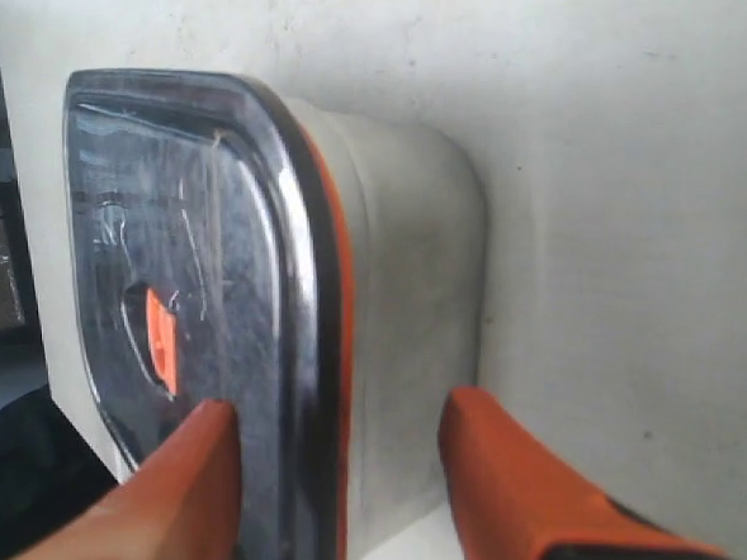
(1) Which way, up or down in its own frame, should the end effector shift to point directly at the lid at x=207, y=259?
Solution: up
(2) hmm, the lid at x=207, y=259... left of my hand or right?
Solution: left
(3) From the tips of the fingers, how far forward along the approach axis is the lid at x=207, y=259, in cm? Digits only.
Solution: 5.3
